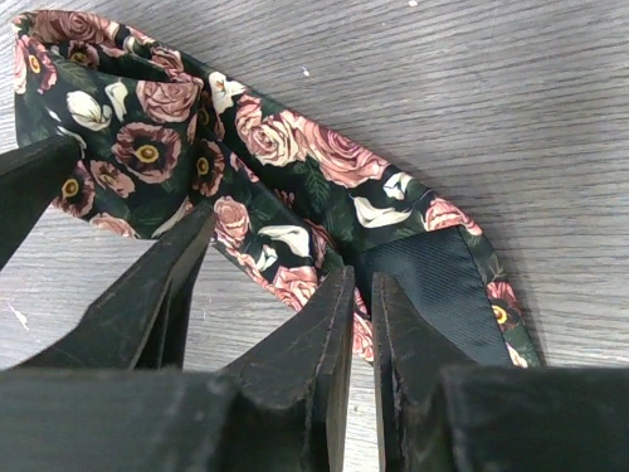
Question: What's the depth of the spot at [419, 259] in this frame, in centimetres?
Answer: 17.4

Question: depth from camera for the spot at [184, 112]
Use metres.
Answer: 0.196

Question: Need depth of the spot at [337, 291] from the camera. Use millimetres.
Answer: 128

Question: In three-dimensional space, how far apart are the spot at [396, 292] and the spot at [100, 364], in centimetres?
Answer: 7.0

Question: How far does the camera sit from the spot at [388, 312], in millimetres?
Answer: 111

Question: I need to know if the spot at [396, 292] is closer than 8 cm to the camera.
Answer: nope

